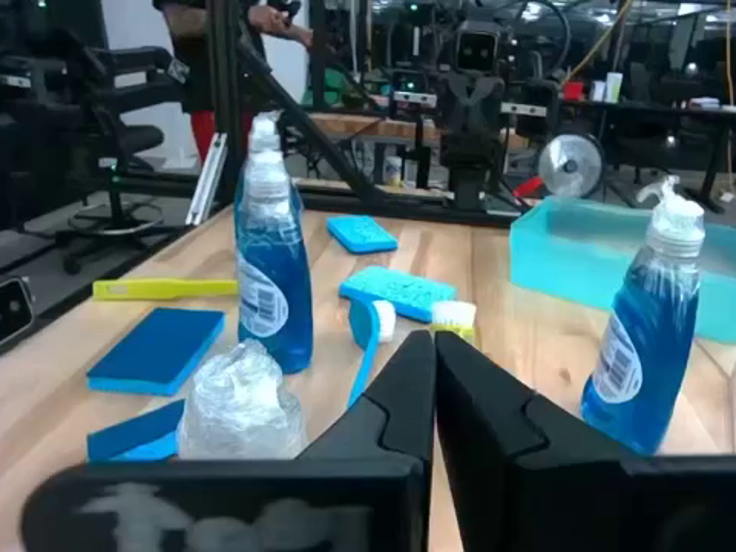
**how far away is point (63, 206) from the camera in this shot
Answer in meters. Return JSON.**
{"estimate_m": 3.063}

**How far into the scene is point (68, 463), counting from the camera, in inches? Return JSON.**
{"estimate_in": 12.0}

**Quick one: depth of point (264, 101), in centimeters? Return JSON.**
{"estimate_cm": 74.3}

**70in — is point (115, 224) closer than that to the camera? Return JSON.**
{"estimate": false}

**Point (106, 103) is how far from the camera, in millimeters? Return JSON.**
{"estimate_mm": 771}

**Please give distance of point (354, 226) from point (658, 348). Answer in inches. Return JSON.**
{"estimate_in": 17.5}

